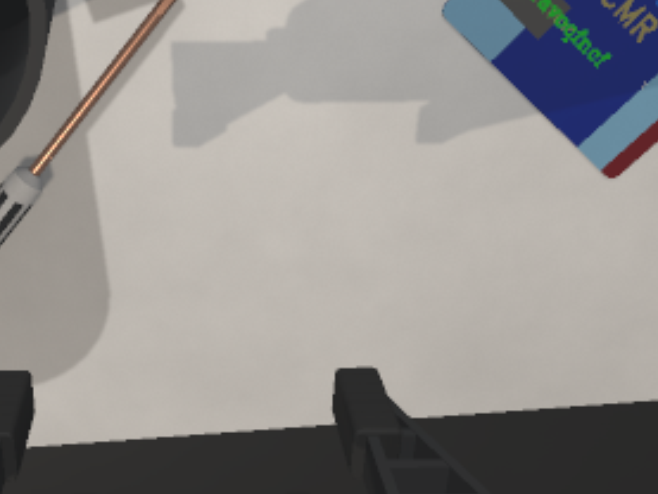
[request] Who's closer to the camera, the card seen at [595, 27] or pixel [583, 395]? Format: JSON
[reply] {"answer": "card seen at [595, 27]"}
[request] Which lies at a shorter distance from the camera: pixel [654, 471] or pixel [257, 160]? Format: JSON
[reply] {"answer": "pixel [257, 160]"}
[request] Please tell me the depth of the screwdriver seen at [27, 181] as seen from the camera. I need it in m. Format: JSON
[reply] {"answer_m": 0.233}
